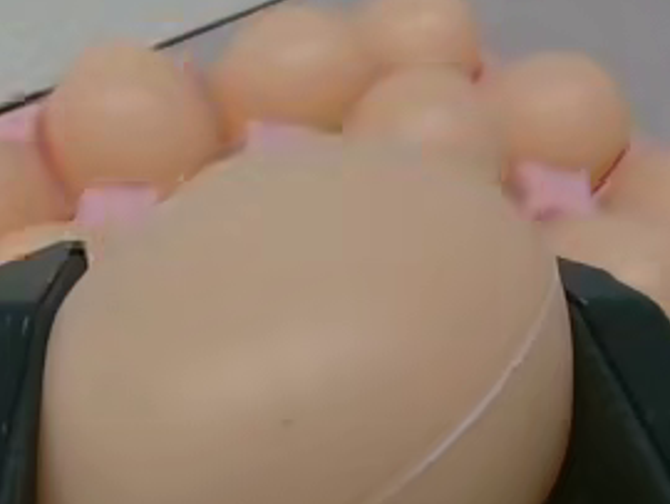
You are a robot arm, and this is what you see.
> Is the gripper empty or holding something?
The gripper is holding something between its two jaws.
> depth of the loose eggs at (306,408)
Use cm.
Along the camera's viewing axis, the loose eggs at (306,408) is 6.8 centimetres out.
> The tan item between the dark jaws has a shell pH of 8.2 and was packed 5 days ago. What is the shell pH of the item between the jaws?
Its shell pH is 8.2.
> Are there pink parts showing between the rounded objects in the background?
Yes, there are.
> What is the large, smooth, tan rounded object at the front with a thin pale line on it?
It looks like an egg.
